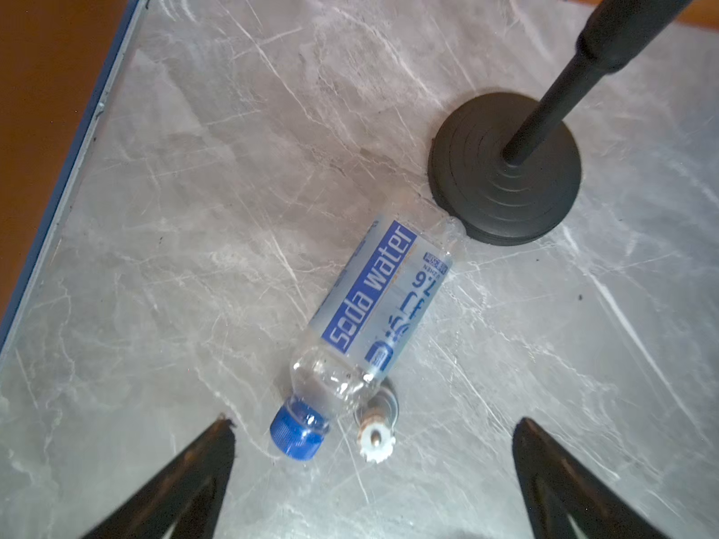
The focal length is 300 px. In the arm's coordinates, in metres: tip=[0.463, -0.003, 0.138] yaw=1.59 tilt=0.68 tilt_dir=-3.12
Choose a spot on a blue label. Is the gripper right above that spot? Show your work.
Blue label: pixel (368, 289)
Spot straight below the gripper: (371, 393)
Error right in the picture ~ -0.002 m
Error up in the picture ~ 0.053 m
Picture right, in the arm's axes = (cos(yaw), sin(yaw)) = (cos(1.59), sin(1.59)) = (-0.019, 1.000)
Picture up, in the arm's axes = (-sin(yaw), cos(yaw)) = (-1.000, -0.019)
Move = error right * picture right + error up * picture up = -0.002 * (-0.019, 1.000) + 0.053 * (-1.000, -0.019) = (-0.053, -0.003) m
Target = tip + move = (0.463, -0.003) + (-0.053, -0.003) = (0.410, -0.006) m
Distance to move = sqrt((-0.053)**2 + (-0.003)**2) = 0.053 m
Lined up (within 0.02 m)? 0.053 >= 0.02, so no
